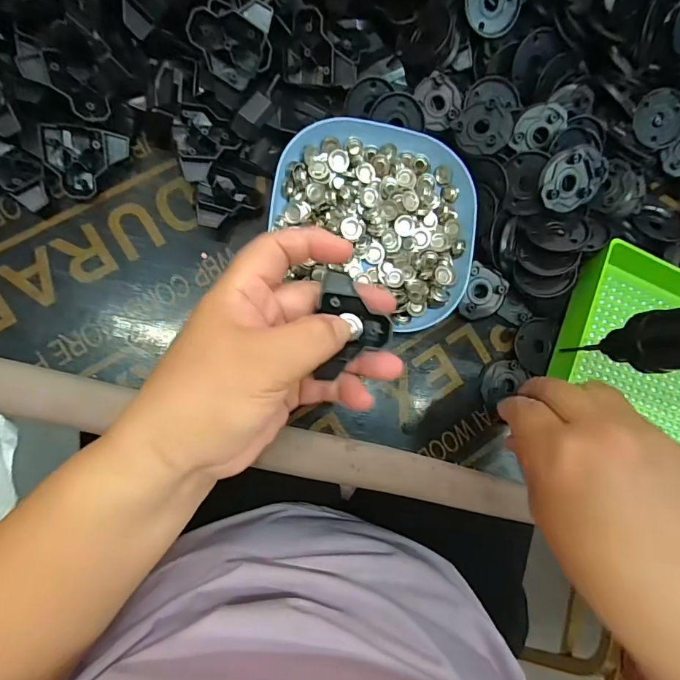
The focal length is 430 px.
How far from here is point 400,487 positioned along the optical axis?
296 millimetres

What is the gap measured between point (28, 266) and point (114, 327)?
65mm

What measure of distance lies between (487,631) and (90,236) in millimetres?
423

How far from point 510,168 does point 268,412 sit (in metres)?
0.248

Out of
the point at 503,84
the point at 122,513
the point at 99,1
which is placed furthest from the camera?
the point at 503,84

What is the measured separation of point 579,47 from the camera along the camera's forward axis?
328 millimetres

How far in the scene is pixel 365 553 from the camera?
33.3cm

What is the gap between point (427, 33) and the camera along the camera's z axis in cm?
32.9

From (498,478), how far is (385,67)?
12.17 inches

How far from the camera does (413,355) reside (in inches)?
12.58

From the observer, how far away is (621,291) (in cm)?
33.6

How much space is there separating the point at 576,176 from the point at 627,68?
0.352ft

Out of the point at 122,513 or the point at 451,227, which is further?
the point at 451,227

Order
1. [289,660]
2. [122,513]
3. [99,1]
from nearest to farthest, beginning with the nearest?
[122,513] < [289,660] < [99,1]

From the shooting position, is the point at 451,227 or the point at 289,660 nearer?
the point at 289,660

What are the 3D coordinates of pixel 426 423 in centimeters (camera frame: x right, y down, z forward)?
(6.5, 6.3, 31.5)

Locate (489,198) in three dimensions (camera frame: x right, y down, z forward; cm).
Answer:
(10.9, -10.2, 31.2)

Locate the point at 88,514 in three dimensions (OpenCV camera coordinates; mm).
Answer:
(-113, 79, 197)

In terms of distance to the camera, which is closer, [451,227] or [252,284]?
[252,284]

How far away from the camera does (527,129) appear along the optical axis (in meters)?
0.310

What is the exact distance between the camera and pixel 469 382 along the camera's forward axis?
1.055 ft

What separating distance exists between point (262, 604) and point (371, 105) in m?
0.346

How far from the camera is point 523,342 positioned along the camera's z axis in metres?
0.328
